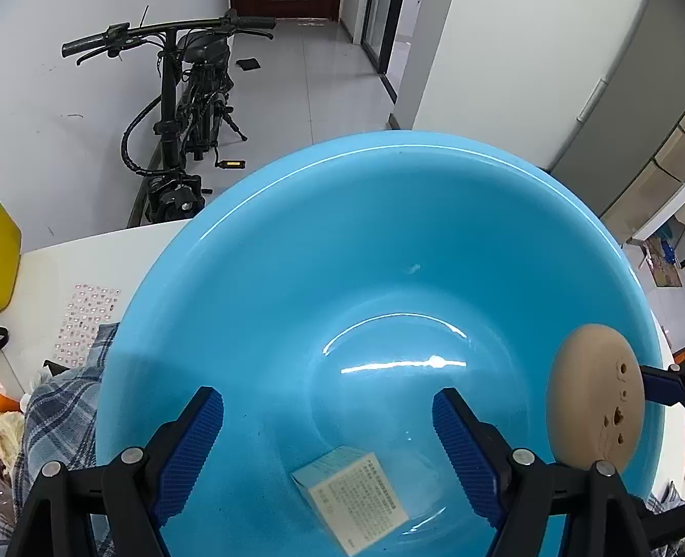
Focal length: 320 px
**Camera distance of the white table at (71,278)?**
about 242 millimetres

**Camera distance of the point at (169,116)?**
about 616 millimetres

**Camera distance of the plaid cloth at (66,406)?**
about 126 millimetres

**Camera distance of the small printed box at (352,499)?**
about 139 millimetres

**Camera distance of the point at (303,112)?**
about 1654 millimetres

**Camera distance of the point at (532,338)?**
about 203 millimetres

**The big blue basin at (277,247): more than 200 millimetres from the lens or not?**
no

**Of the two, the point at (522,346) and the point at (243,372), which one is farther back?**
the point at (522,346)

